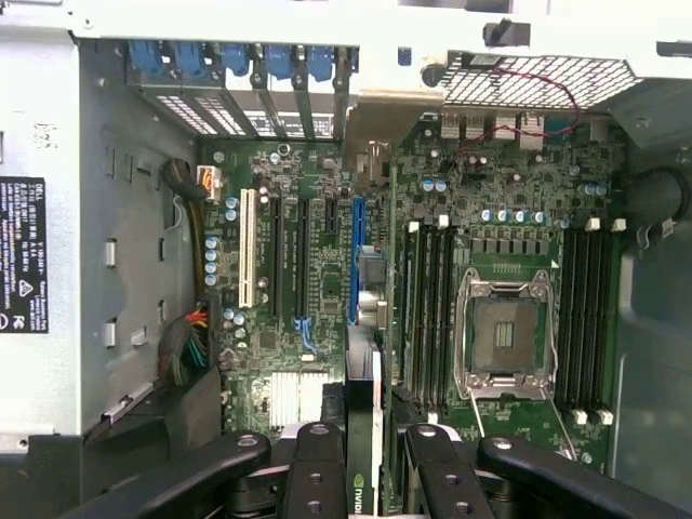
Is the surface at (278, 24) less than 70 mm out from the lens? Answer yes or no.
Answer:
No.
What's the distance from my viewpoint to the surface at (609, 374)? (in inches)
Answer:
Its depth is about 13.2 in.
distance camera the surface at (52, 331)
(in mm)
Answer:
It's about 176 mm away.
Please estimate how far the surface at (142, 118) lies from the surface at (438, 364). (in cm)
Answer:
Looks like 26.0 cm.
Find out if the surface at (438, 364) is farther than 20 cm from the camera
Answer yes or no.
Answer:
Yes.
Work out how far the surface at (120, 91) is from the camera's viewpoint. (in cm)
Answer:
20.3 cm.
